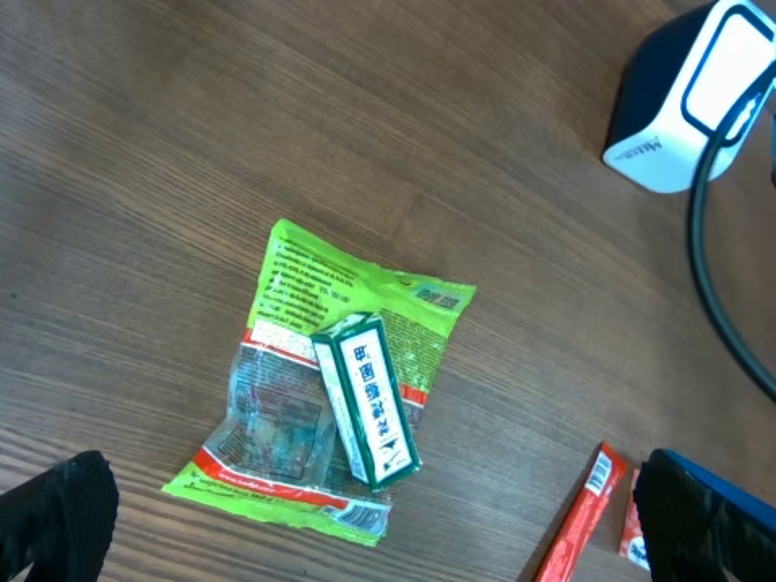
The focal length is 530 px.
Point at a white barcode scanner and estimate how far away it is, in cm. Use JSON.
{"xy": [697, 62], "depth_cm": 36.8}
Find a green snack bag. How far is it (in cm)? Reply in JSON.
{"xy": [268, 470], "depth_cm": 27.7}
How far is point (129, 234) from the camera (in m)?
0.281
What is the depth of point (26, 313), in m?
0.262
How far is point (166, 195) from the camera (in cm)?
29.0
